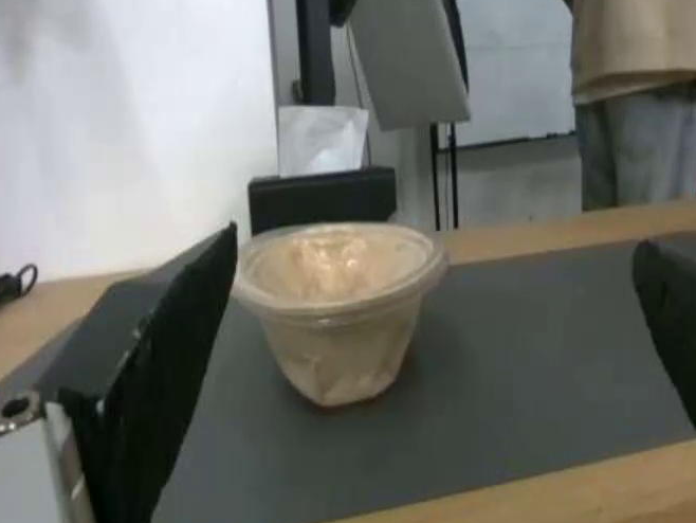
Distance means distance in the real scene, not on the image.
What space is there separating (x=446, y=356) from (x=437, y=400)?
6.1cm

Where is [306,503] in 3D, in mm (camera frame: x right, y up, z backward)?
(-20, -91, -257)

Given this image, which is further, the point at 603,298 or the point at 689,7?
the point at 689,7

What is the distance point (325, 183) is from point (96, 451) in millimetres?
605

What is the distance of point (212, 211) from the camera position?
32.35 inches

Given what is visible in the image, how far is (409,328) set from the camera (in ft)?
1.05

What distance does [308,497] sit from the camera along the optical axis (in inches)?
10.26

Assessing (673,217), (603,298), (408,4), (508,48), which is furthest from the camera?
(508,48)

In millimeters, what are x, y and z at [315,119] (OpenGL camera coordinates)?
(-43, 149, -720)

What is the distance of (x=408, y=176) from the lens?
281.3 centimetres

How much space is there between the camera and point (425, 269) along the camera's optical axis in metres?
0.31

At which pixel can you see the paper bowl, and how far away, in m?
(343, 304), 0.275 m

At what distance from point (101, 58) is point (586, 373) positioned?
2.453 ft

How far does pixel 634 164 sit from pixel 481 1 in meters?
1.70

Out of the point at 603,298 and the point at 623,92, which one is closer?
the point at 603,298

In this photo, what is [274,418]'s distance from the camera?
336 millimetres

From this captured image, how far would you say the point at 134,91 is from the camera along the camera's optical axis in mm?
793

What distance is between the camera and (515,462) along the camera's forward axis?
26.2 cm
